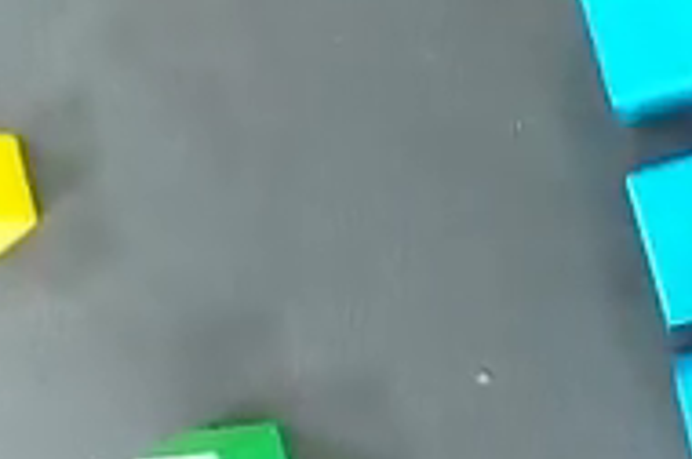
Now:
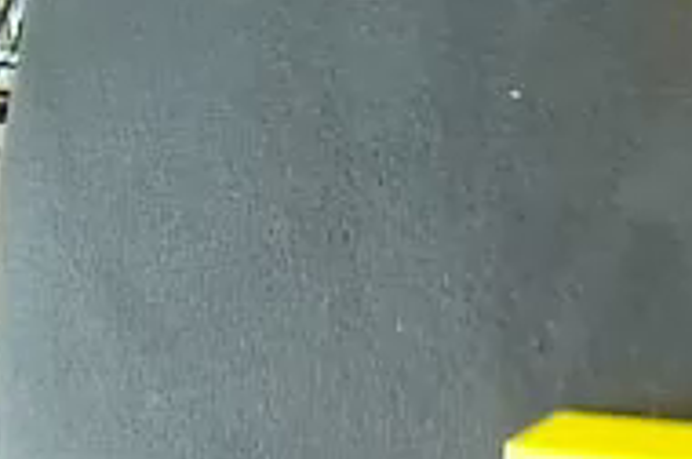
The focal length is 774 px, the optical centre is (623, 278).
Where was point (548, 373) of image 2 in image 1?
[25, 93]
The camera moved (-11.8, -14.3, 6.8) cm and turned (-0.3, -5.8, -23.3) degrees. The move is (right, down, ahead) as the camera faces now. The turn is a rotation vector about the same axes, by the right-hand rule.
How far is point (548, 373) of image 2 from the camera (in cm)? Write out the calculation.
In image 1: (25, 93)
Lens distortion: too large to triangulate
Depth ≈ 13.4 cm
